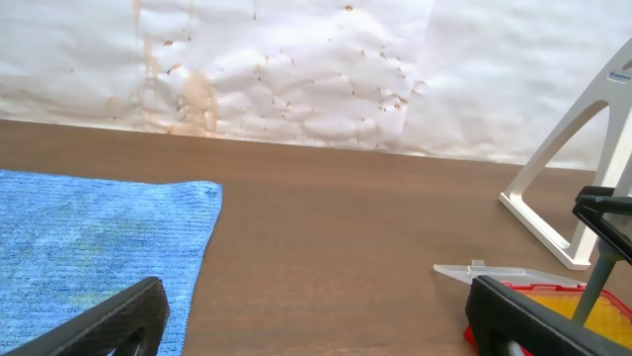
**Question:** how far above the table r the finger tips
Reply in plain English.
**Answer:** The drop is 0.173 m.

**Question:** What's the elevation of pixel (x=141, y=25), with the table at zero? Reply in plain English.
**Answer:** It's 0.178 m up.

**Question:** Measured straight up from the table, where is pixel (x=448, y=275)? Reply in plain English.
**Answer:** It's 0.000 m up.

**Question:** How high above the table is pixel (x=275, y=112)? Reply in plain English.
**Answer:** Its height is 0.058 m.

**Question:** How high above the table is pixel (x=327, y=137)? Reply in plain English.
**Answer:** It's 0.019 m up.

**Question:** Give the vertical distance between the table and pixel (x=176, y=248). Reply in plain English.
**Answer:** Its height is 0.000 m.

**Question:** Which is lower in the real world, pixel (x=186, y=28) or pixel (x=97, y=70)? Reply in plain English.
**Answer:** Pixel (x=97, y=70) is lower.

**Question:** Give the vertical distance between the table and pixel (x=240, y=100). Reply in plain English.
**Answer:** It's 0.074 m up.

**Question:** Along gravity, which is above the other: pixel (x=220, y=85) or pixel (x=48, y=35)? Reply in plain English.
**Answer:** Pixel (x=48, y=35) is higher.

